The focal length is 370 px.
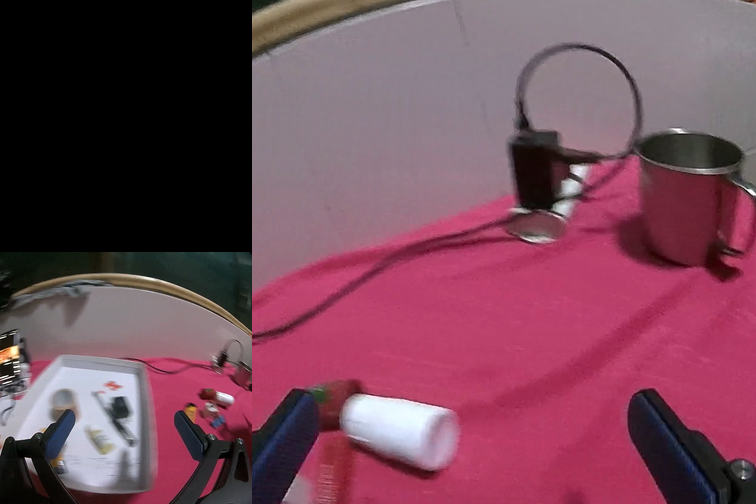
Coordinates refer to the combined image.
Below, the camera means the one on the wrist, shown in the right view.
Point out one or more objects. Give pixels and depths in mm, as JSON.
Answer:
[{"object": "steel mug", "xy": [692, 193], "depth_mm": 243}, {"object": "red box", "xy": [331, 483], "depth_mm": 168}, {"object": "white bottle", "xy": [402, 432], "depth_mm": 169}]

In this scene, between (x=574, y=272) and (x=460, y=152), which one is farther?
(x=460, y=152)

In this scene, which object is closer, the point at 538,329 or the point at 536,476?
the point at 536,476

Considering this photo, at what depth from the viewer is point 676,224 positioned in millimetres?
265

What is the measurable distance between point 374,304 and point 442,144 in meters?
0.185

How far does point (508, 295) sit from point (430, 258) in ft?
0.342

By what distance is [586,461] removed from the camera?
0.567 ft

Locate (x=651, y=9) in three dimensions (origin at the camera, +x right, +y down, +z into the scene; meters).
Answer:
(0.203, -0.328, 0.387)

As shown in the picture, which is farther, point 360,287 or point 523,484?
point 360,287

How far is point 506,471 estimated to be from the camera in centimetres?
17.6

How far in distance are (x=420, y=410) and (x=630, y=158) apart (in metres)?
0.405

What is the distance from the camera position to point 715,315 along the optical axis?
0.760 ft

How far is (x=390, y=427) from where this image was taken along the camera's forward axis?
17.4 cm

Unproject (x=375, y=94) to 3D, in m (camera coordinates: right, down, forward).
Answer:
(-0.127, -0.163, 0.335)

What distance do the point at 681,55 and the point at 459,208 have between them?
391 mm

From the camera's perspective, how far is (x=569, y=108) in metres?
0.419

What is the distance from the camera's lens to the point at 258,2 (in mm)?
349

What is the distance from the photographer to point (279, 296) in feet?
1.171
